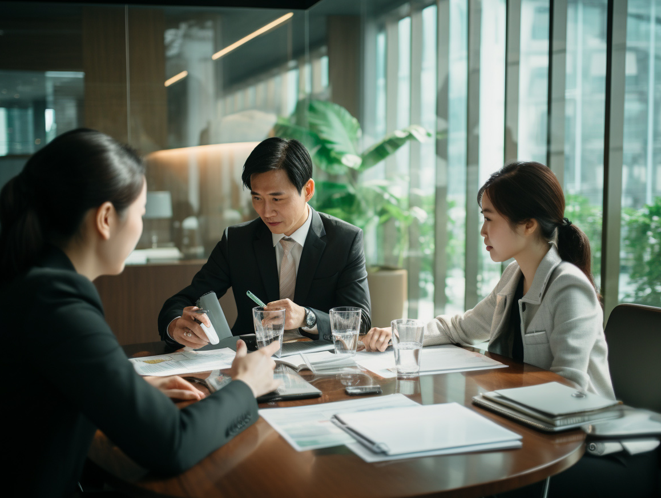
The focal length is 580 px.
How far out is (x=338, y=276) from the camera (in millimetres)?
2435

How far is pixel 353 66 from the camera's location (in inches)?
205

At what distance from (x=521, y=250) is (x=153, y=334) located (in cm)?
330

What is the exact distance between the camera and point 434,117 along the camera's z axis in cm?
452

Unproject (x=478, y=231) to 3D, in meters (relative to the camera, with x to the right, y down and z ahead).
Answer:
(1.09, -0.13, 4.26)

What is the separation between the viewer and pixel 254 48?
4887mm

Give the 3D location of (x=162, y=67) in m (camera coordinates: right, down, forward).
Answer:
(-1.36, -1.47, 4.68)

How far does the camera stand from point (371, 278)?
175 inches

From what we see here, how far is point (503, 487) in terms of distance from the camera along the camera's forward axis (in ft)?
3.09

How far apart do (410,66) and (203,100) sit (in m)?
1.75

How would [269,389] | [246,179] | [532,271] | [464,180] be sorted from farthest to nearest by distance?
1. [464,180]
2. [246,179]
3. [532,271]
4. [269,389]

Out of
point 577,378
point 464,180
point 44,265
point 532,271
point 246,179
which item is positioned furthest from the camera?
point 464,180

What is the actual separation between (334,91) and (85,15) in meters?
2.11

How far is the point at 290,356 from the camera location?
1.76 metres

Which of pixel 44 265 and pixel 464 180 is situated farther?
pixel 464 180

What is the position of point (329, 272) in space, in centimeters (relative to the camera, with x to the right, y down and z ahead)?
(0, 10, 242)

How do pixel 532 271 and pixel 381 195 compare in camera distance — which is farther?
pixel 381 195

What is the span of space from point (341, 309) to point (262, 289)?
2.86 feet

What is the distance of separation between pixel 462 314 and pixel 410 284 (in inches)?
113

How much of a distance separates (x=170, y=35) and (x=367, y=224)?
2.22 metres

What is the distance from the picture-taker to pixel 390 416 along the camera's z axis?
1195 millimetres

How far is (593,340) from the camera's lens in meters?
1.65
